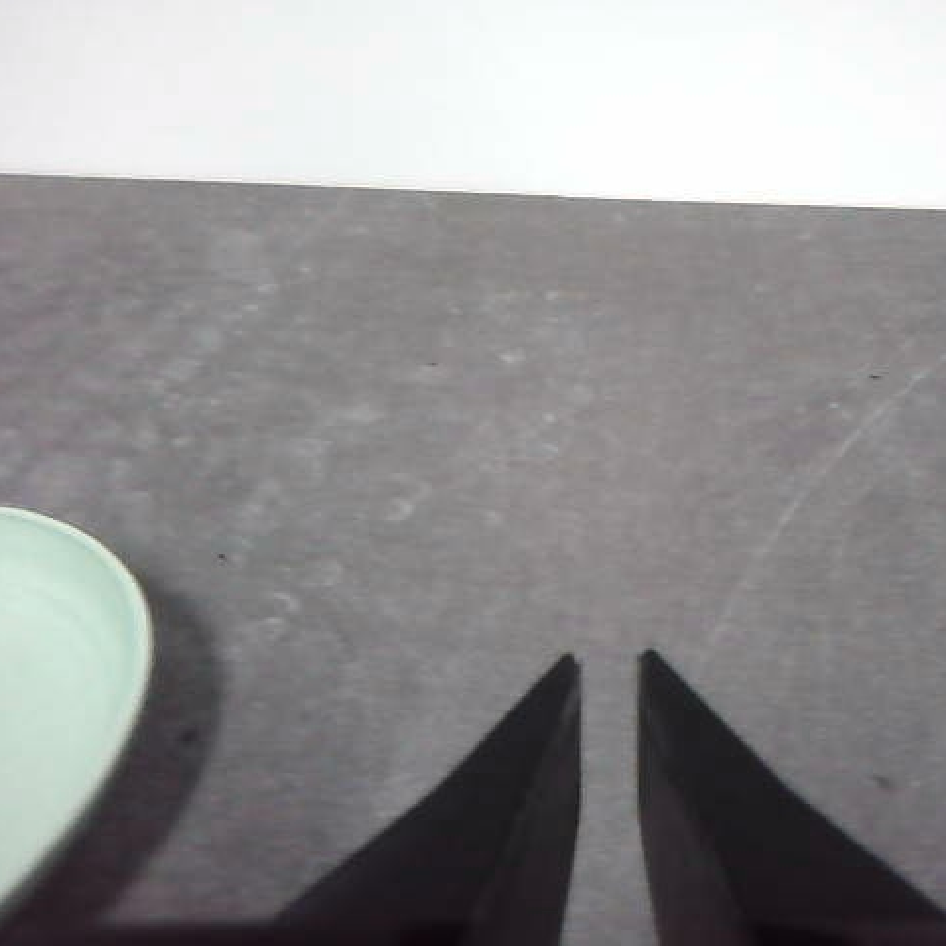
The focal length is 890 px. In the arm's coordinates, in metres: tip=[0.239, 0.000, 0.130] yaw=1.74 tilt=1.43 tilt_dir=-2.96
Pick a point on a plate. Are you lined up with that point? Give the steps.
Plate: pixel (52, 609)
Where the gripper would land if it went straight down: below the image
Gap right in the image ≈ -0.176 m
Gap up in the image ≈ 0.127 m
Image right, in the arm's axes = (cos(yaw), sin(yaw)) = (cos(1.74), sin(1.74)) = (-0.168, 0.986)
Image up, in the arm's axes = (-sin(yaw), cos(yaw)) = (-0.986, -0.168)
Move = gap right × image right + gap up × image up = -0.176 × (-0.168, 0.986) + 0.127 × (-0.986, -0.168) = (-0.096, -0.195) m
Goal = tip + move = (0.239, 0.000) + (-0.096, -0.195) = (0.143, -0.195) m
Distance to move = √((-0.096)² + (-0.195)²) = 0.217 m
Lined up (within 0.02 m)? 0.217 ≥ 0.02, so no
